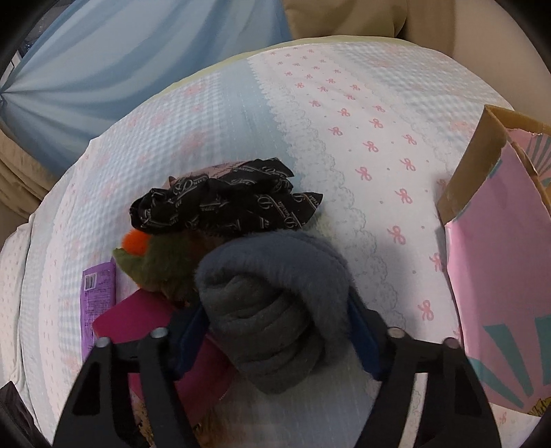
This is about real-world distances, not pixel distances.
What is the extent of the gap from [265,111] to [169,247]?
19.8cm

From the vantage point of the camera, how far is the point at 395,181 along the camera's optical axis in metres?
0.155

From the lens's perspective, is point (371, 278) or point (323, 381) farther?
point (371, 278)

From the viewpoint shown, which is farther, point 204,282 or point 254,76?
point 254,76

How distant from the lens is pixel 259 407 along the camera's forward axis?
4.08 inches

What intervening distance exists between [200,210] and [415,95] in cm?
30.1

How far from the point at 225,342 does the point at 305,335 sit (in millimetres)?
40

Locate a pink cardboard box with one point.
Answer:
[496,259]

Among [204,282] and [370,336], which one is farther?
[204,282]

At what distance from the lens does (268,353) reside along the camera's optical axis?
0.089 metres

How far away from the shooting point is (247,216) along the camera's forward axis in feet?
0.416

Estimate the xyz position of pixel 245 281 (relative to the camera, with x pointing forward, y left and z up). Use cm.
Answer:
(9.0, 1.3, -2.5)

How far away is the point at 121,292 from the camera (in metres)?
0.170

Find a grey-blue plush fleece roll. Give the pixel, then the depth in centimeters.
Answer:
(272, 310), 8.9 centimeters

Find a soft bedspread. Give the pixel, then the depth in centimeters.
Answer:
(361,114), 20.0 centimeters

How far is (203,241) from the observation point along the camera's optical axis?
0.137 m

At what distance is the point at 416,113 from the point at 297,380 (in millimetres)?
287

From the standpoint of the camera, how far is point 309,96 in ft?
0.764

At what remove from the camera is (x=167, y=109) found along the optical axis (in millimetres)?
322

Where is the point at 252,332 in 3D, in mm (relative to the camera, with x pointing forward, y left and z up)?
(86, 11, -49)
